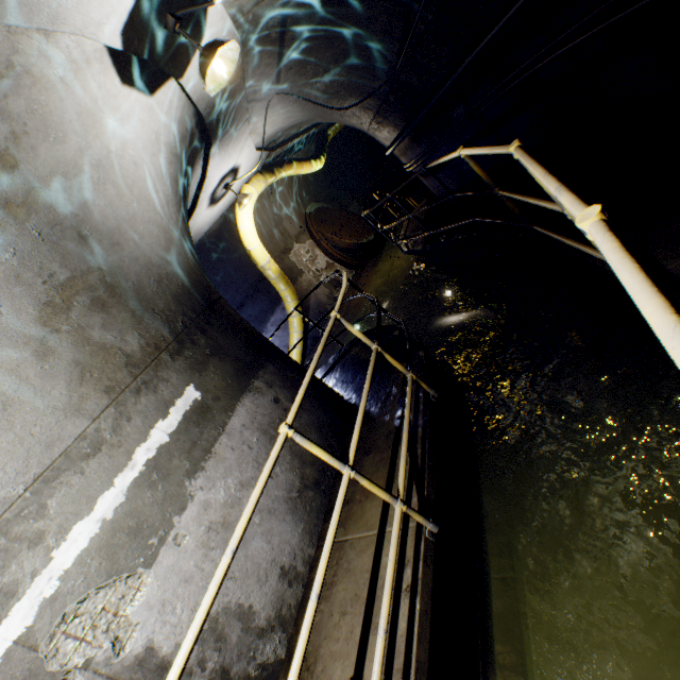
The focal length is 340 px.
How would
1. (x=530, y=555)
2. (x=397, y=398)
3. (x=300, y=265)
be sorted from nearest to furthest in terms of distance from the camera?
(x=530, y=555), (x=397, y=398), (x=300, y=265)

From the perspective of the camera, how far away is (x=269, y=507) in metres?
3.19

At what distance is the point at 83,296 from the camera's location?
275cm

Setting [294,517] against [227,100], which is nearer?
[294,517]

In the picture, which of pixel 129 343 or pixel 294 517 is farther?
pixel 294 517

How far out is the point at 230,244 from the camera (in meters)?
9.09

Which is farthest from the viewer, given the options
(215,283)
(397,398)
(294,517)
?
(215,283)

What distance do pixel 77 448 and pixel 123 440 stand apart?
300 millimetres

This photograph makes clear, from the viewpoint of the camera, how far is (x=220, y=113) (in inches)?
181

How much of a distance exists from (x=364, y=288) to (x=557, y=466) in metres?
9.44

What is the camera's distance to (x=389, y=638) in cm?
206

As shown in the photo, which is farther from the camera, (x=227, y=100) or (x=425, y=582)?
(x=227, y=100)

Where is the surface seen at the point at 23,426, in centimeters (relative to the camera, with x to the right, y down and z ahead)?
(-212, 58, 228)

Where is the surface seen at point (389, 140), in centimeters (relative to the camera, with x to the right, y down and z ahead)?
(98, -393, 671)

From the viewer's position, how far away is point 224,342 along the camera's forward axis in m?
3.86

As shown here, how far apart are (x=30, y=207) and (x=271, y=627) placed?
3.63 meters

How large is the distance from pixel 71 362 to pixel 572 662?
3956mm

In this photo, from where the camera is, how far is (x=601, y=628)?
2.09m

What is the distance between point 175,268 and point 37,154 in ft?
4.84

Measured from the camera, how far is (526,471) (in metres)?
3.13

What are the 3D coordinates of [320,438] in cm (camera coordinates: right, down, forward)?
(-23, 116, 401)

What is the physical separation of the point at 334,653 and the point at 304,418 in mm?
2133

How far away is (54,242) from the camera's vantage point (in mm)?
2559
